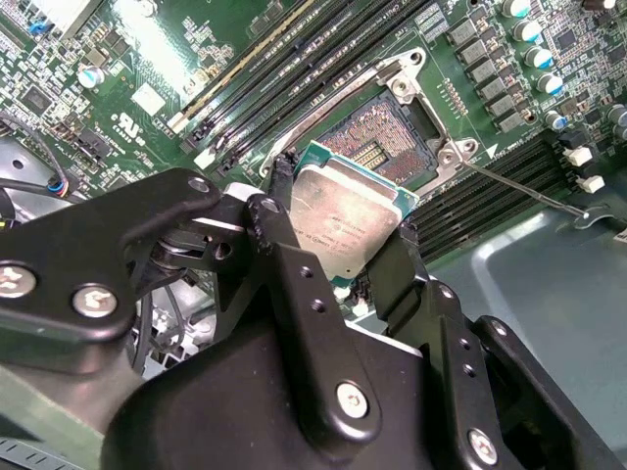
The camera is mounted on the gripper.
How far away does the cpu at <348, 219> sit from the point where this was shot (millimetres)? 149 mm from the camera.
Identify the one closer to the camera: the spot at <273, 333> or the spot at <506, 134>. The spot at <273, 333> is nearer the lens.
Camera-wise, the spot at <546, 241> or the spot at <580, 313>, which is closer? That's the spot at <580, 313>.
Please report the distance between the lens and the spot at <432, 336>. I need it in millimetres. 101 mm from the camera.
